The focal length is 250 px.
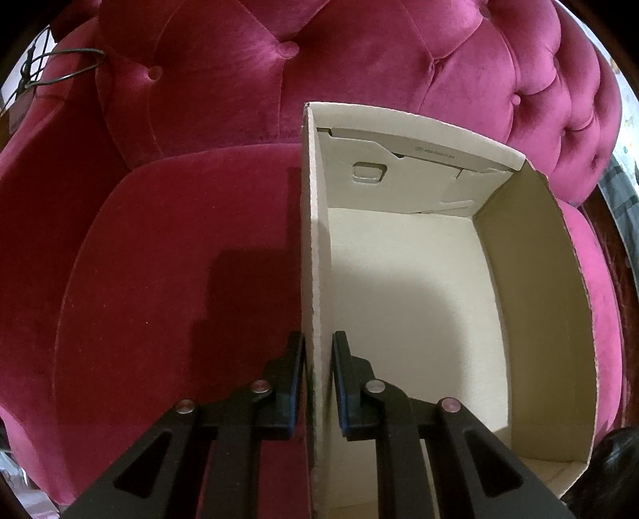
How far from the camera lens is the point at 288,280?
0.21 meters

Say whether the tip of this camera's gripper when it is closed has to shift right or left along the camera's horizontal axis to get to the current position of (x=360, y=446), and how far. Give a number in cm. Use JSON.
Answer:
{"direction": "right", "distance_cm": 3.6}

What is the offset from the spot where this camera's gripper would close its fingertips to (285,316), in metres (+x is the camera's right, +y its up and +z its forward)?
(-0.023, 0.001, 0.067)

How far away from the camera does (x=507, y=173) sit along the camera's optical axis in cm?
17.5

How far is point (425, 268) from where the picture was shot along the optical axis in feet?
0.72

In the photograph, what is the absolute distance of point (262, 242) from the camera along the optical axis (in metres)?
0.23

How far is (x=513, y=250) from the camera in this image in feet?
0.63

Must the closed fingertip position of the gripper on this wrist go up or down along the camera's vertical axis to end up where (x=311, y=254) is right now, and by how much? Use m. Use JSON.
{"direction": "up", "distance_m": 0.043}

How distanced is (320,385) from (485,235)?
266 mm

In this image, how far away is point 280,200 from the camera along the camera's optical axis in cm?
25.5

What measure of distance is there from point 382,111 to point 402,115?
0.050 feet

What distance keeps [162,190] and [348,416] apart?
322mm

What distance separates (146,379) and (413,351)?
23.2 centimetres

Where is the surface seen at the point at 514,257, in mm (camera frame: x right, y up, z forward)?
(206, 18, 191)

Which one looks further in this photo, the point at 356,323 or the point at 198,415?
the point at 356,323

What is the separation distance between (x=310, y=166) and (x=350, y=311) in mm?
125

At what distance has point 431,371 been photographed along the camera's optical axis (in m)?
0.18

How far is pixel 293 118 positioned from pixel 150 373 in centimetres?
33.5

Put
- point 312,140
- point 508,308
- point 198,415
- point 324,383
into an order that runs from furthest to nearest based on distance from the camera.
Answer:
1. point 508,308
2. point 312,140
3. point 324,383
4. point 198,415

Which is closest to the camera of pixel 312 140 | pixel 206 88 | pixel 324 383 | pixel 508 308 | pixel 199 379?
pixel 324 383

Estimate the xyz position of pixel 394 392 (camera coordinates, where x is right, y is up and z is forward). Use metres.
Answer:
(0.027, -0.040, 0.074)

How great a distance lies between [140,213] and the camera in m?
0.24

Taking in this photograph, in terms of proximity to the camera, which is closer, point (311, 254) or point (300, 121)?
point (311, 254)

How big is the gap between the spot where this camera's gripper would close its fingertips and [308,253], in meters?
0.05

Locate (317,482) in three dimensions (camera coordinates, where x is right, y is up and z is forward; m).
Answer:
(0.002, -0.078, 0.068)

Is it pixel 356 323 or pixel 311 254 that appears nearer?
pixel 311 254

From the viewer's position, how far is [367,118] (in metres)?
0.15
